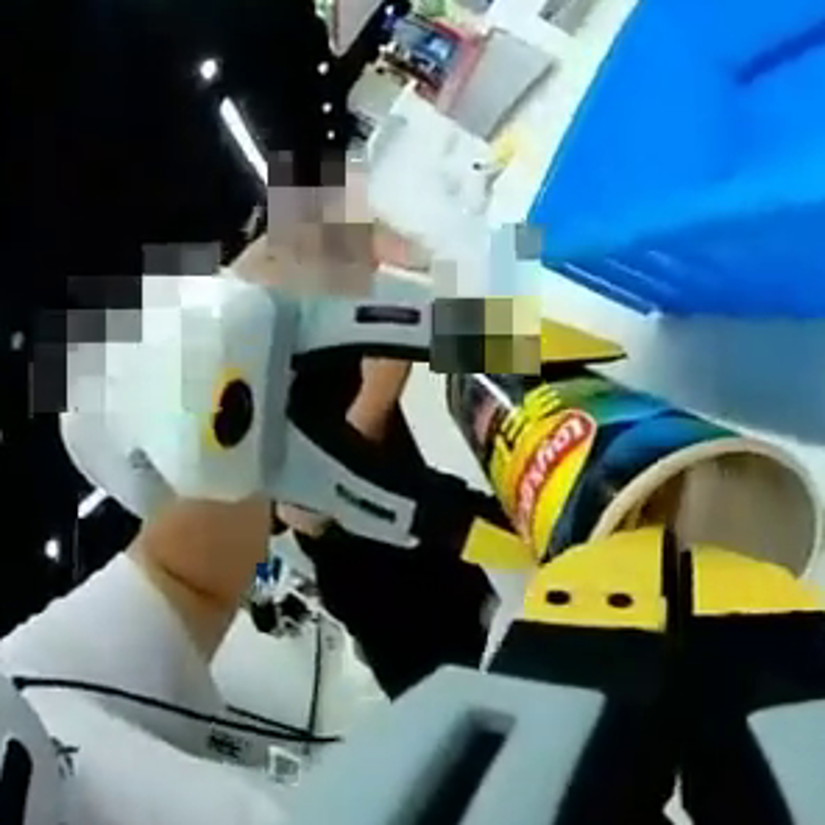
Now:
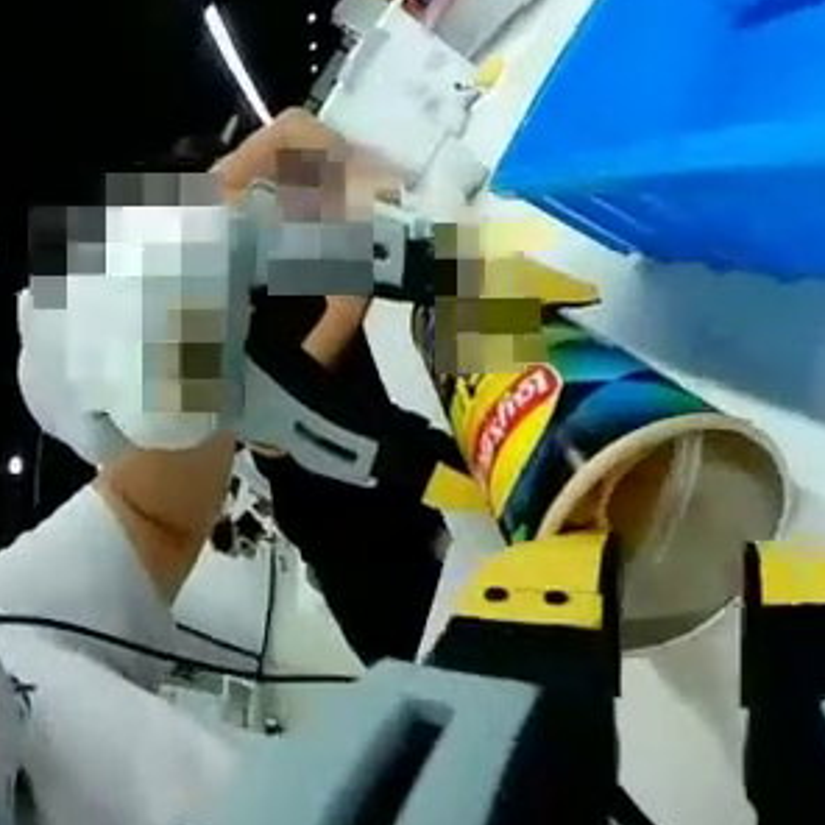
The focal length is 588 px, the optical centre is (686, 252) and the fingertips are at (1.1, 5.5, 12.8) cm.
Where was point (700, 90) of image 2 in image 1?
[707, 148]
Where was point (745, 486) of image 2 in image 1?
[775, 514]
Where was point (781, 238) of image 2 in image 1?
[783, 280]
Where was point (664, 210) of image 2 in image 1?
[674, 265]
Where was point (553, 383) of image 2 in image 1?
[587, 427]
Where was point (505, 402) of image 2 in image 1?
[544, 449]
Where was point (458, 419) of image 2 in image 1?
[498, 473]
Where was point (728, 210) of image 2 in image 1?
[732, 258]
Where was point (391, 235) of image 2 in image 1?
[421, 299]
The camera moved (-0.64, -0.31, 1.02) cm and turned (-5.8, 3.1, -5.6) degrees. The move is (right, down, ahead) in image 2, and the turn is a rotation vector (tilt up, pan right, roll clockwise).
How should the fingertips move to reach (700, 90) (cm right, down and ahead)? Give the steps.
Same point in image 1: (707, 148)
Lens distortion: too large to triangulate
Depth ~ 27.5 cm
Right of the camera ~ 0.7 cm
Down from the camera ~ -7.8 cm
Offset = (right, down, depth) - fingertips = (0.7, -7.8, 27.5) - (1.1, 5.5, 12.8) = (-0.4, -13.3, 14.7) cm
Between the fingers? no
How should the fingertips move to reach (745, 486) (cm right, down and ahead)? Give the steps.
Same point in image 1: (775, 514)
Lens distortion: too large to triangulate
Depth ~ 14.2 cm
Right of the camera ~ 1.5 cm
Down from the camera ~ 6.0 cm
Offset = (right, down, depth) - fingertips = (1.5, 6.0, 14.2) - (1.1, 5.5, 12.8) = (0.4, 0.5, 1.4) cm
Between the fingers? maybe
